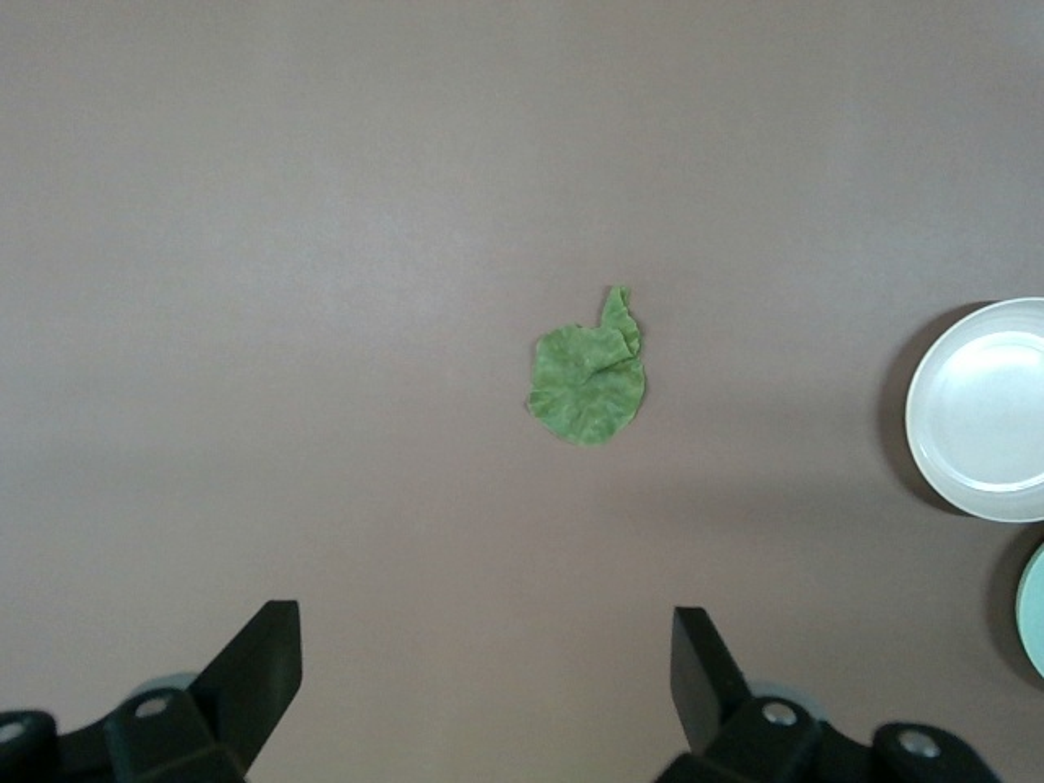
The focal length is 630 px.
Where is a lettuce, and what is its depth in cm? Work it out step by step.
Location: (588, 376)
Edges: (532, 366), (643, 366)
Size in pixels = 643 - 532 = 111 px
Physical size ≈ 10.3 cm
Distance from the camera = focal length · physical size / size in pixels = 630 · 10.3 / 111 = 58.5 cm
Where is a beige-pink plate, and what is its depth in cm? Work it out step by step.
Location: (986, 410)
Edges: (973, 314), (973, 514)
Size in pixels = 514 - 314 = 200 px
Physical size ≈ 17.6 cm
Distance from the camera = focal length · physical size / size in pixels = 630 · 17.6 / 200 = 55.4 cm
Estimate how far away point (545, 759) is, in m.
0.634
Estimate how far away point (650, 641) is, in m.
0.615
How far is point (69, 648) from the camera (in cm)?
65.7
